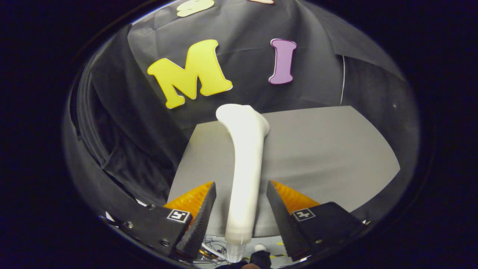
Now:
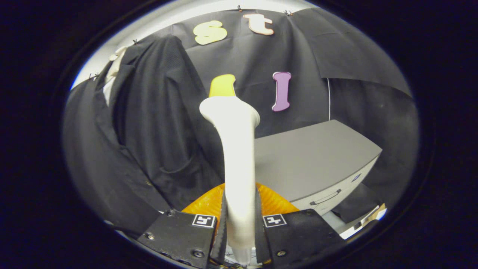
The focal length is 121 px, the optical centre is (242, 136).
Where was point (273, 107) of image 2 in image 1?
[270, 79]
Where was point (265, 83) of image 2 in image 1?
[260, 49]
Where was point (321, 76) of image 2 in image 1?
[335, 52]
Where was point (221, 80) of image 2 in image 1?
[201, 47]
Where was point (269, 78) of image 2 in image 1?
[266, 44]
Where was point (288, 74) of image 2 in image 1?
[292, 44]
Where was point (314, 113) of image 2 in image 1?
[323, 93]
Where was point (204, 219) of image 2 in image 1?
on the gripper
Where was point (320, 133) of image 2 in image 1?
[330, 123]
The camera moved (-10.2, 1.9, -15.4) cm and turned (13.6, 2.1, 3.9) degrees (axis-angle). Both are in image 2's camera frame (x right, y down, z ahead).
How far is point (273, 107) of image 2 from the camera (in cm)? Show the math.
In image 1: (270, 79)
Lens distortion: too large to triangulate
Estimated depth ≈ 77.1 cm
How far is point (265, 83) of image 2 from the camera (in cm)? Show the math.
In image 1: (260, 49)
Lens distortion: too large to triangulate
Estimated depth ≈ 66.4 cm
